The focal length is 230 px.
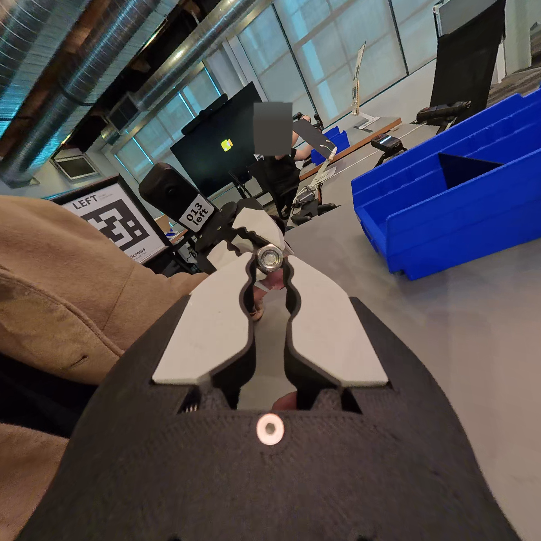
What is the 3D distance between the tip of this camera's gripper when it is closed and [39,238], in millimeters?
256

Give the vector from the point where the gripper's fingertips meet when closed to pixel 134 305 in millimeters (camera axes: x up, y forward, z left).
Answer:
(-48, 120, 160)

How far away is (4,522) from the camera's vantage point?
14.9 centimetres

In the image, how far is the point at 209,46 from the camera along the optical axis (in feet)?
11.781

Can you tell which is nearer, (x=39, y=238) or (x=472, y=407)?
(x=472, y=407)

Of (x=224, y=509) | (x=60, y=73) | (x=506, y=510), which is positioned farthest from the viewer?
(x=60, y=73)

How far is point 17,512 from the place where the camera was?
154 millimetres

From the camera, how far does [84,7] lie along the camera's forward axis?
2027 mm

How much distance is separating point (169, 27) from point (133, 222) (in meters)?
4.593

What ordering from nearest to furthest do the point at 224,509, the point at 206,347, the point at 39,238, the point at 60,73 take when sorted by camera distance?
the point at 224,509 → the point at 206,347 → the point at 39,238 → the point at 60,73

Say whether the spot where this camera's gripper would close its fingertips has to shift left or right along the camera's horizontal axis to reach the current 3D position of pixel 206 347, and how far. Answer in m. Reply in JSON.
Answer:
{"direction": "left", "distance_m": 0.021}

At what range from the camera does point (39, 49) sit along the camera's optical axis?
2.127 m

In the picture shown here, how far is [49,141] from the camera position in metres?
3.295

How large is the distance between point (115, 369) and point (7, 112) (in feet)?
13.693

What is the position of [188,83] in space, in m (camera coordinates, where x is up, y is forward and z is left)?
(3.545, 4.297, 1.555)

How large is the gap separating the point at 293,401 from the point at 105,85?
4367mm

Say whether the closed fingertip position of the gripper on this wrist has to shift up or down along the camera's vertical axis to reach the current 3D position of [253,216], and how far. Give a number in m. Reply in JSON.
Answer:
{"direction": "up", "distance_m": 0.043}

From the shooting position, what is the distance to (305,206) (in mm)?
1176

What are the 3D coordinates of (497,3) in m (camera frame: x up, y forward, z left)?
(0.808, 0.687, -0.688)

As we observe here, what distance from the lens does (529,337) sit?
0.595ft

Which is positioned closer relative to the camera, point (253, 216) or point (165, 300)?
point (253, 216)

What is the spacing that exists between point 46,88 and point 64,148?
5.849 feet

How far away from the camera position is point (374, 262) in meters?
0.362

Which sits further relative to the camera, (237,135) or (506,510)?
(237,135)

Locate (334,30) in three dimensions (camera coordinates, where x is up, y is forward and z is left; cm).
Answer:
(396.0, 373.7, -106.0)

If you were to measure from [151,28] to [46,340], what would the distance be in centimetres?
388.5
